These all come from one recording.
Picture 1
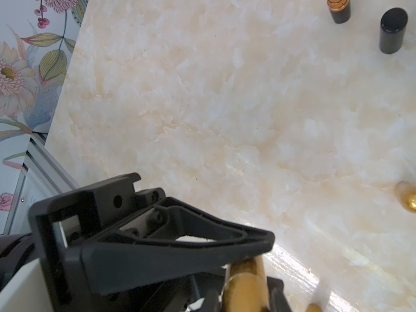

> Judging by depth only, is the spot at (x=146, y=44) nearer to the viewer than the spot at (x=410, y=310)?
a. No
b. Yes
a
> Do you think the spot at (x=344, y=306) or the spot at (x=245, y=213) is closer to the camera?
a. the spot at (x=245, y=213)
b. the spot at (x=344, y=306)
b
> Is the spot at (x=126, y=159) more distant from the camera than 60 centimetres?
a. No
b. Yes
a
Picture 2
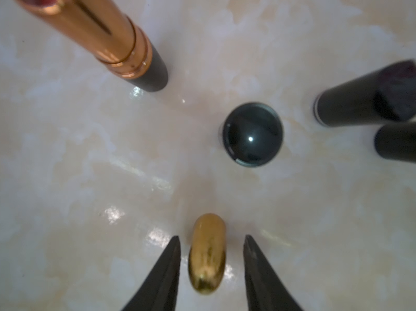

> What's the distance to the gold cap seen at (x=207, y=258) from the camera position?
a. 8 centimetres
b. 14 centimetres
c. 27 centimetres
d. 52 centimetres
a
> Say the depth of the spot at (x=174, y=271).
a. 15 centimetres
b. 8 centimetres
b
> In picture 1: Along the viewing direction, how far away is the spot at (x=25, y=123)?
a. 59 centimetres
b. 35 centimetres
a
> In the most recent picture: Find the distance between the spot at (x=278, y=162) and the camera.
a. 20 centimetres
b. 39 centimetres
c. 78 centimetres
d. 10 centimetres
d
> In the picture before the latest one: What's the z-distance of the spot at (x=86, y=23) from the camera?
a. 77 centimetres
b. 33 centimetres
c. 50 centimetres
c
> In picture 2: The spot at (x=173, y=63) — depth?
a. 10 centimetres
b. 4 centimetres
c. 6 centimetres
a
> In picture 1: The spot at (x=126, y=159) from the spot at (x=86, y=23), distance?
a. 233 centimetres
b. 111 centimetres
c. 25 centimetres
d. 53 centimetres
c
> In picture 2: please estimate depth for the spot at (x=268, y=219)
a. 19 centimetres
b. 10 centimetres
b
